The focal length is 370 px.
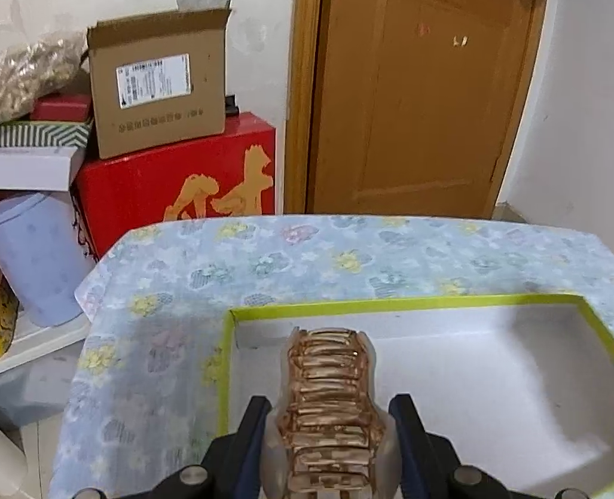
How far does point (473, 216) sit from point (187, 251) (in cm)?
132.9

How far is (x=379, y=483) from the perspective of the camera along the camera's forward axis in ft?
0.258

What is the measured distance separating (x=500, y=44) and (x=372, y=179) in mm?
655

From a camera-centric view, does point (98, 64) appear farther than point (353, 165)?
No

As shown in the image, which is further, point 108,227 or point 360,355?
point 108,227

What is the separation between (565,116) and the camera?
104.2cm

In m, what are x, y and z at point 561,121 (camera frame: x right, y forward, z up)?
(0.918, 1.067, 0.519)

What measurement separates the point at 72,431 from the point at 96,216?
21.30 inches

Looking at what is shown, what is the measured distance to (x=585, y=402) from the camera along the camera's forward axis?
19.0cm

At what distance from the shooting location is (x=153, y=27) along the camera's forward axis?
1.614 feet

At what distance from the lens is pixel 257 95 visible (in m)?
0.814

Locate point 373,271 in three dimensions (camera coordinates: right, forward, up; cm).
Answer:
(5.5, 30.2, -1.8)

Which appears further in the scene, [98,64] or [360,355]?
[98,64]

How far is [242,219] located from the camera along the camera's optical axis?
35.9cm

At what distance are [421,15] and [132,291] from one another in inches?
37.31

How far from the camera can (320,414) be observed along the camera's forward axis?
0.094 metres

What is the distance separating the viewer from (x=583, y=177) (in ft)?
3.372

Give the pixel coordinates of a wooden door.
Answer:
[424, 79]
